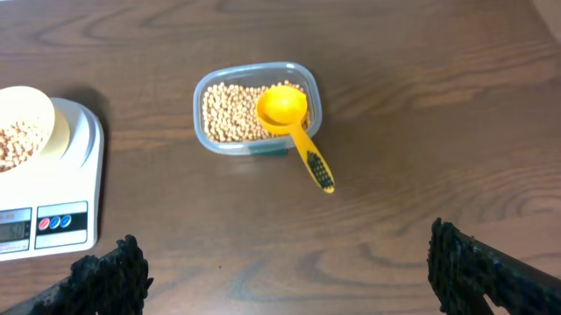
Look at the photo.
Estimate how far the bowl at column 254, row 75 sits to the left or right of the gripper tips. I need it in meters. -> left by 0.034m
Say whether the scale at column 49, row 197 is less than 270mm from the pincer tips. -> no
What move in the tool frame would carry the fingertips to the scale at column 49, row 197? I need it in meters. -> left by 0.304m, down by 0.134m, forward by 0.242m
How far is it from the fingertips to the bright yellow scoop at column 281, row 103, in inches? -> 11.6in
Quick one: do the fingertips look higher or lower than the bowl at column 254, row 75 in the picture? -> lower
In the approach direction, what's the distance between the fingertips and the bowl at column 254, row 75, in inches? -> 12.7in
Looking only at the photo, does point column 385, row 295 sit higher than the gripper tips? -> no
